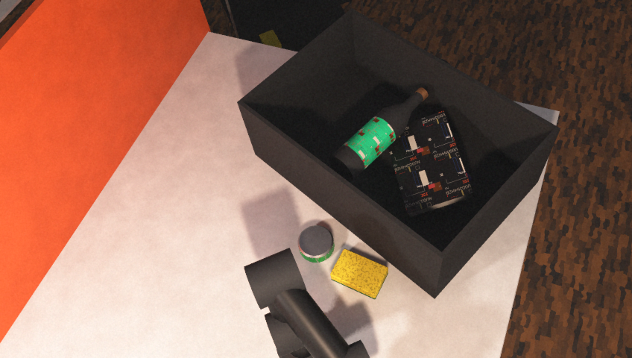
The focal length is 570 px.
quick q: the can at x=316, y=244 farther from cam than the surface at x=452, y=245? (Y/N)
Y
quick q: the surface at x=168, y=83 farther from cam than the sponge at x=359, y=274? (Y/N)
Y
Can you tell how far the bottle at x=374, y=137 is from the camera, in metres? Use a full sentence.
In this image, the depth of the bottle at x=374, y=137 is roughly 1.32m.
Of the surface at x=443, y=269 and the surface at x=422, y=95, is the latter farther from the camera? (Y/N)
Y
